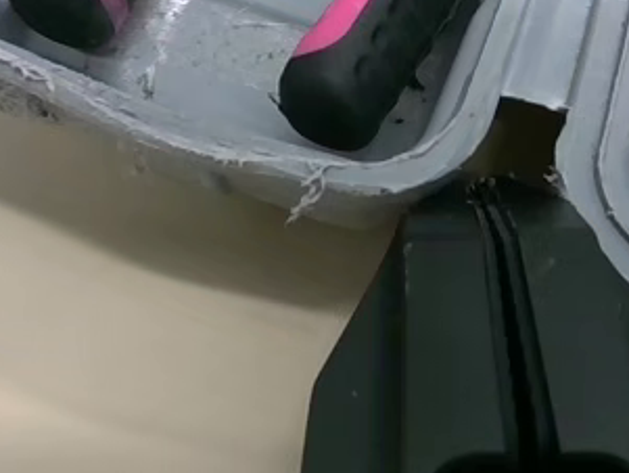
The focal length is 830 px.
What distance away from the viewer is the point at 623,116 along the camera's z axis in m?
0.092

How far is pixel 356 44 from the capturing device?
0.092 metres

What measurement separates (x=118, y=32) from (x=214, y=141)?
0.083ft

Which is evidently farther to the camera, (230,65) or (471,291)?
(230,65)

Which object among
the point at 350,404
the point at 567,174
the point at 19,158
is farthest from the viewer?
the point at 19,158

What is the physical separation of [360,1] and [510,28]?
0.019 m

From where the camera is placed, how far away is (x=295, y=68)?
0.092 meters

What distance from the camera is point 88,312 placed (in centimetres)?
10.4

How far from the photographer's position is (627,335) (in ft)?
0.218

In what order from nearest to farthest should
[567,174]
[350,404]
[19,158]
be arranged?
1. [350,404]
2. [567,174]
3. [19,158]

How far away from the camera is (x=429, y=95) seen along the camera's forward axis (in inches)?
3.90

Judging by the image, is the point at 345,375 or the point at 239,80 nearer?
the point at 345,375

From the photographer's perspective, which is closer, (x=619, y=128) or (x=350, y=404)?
(x=350, y=404)

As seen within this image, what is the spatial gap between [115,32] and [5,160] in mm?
22

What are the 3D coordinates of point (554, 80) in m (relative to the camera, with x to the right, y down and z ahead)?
(0.028, -0.018, 0.093)

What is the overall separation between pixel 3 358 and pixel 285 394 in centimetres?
3.3

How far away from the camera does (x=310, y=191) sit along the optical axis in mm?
87

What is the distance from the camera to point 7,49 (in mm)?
94

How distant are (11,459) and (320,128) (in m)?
0.050

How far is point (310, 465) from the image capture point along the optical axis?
64mm

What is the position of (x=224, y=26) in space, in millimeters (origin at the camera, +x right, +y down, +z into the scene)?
(-12, -27, 106)

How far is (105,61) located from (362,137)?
34 millimetres

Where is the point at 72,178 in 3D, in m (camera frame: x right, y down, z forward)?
(-0.030, -0.008, 0.109)
